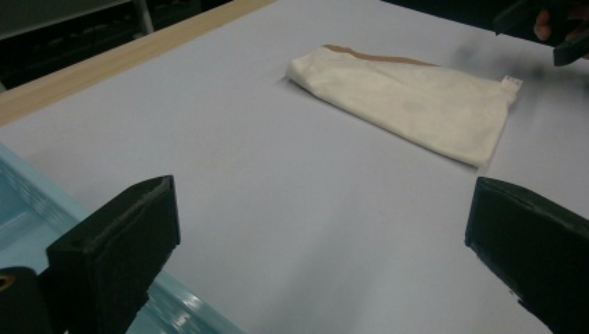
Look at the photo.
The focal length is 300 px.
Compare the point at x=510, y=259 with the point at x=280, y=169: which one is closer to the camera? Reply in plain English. Closer: the point at x=510, y=259
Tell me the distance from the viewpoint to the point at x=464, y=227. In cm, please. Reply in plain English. It's about 24.0 cm away.
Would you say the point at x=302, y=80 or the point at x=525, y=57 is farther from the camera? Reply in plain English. The point at x=525, y=57 is farther.
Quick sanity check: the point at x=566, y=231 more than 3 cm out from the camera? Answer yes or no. yes
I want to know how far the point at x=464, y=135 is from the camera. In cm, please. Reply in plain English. 30.3 cm.
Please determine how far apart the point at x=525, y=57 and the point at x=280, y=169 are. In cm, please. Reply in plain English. Close to 42.9 cm.
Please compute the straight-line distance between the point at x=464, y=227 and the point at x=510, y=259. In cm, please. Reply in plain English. Roughly 18.6 cm.
